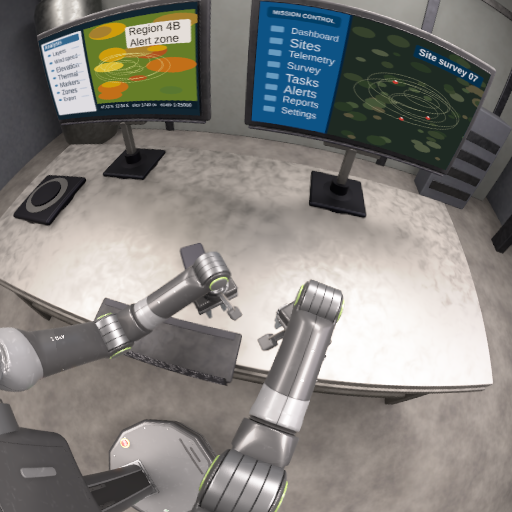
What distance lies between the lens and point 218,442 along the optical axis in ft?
3.761

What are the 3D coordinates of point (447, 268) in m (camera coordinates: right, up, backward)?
(0.900, -0.059, -1.011)

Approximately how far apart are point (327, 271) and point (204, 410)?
3.284 ft

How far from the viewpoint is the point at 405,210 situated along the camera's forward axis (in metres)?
1.227

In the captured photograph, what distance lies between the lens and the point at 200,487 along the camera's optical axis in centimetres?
21.8

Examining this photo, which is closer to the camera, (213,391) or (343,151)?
(213,391)

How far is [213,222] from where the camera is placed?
1.069 metres

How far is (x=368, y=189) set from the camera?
130.0cm

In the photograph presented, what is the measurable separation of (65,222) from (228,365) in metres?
1.007

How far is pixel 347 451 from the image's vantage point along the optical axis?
112.8 cm

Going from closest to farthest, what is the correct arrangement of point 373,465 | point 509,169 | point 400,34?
point 400,34 < point 373,465 < point 509,169

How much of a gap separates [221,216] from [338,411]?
1.237 m

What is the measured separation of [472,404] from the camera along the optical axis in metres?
1.230

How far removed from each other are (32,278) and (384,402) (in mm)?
1960

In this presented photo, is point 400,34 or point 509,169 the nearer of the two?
point 400,34

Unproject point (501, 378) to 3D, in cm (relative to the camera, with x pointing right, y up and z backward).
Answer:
(201.6, -100.6, -131.9)

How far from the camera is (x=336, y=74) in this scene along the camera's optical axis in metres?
0.750

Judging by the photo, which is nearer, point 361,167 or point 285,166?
point 285,166

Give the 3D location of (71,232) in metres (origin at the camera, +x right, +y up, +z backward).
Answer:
(-0.838, 0.107, -0.991)

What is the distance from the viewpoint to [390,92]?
74.5 cm

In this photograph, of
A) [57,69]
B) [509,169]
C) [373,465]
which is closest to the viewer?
[57,69]

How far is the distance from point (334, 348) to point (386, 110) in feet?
2.884

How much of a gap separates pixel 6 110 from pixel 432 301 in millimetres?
4634
